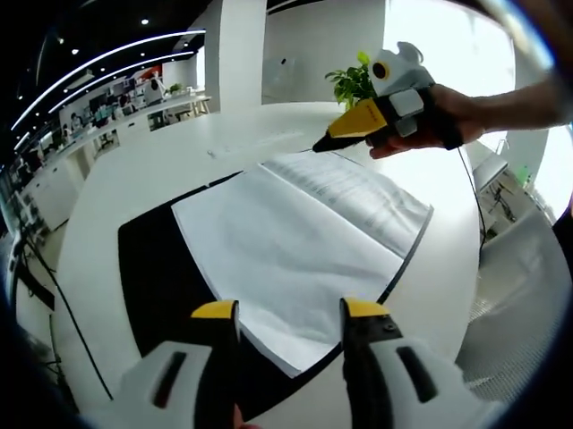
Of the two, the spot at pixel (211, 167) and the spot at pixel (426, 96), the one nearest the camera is the spot at pixel (426, 96).
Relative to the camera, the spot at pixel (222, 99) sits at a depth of 88.4 in.
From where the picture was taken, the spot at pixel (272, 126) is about 24.1 in away.
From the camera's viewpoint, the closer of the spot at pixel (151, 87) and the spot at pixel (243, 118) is the spot at pixel (243, 118).
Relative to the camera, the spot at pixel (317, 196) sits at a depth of 11.3 in.
